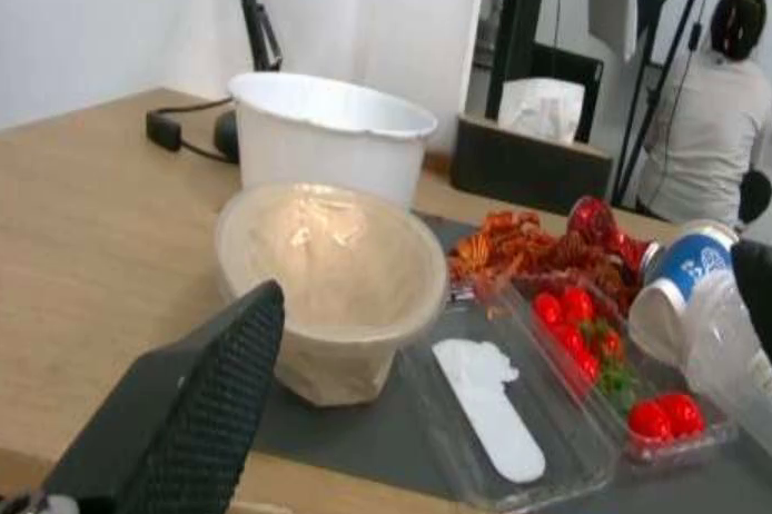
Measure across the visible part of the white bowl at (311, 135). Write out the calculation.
Real size ~ 18.1 cm
Opposite edges: (236, 126), (423, 150)
Size in pixels = sqrt((423 - 236)**2 + (150 - 126)**2) = 189 px
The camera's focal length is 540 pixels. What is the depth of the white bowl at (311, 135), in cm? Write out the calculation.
Depth = focal length * real size / size in pixels = 540 * 18.1 / 189 = 51.7 cm
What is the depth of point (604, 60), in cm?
275.6
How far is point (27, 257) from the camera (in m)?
0.386
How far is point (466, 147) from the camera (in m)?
0.757
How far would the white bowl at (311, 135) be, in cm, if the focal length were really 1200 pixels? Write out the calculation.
Depth = focal length * real size / size in pixels = 1200 * 18.1 / 189 = 114.9 cm
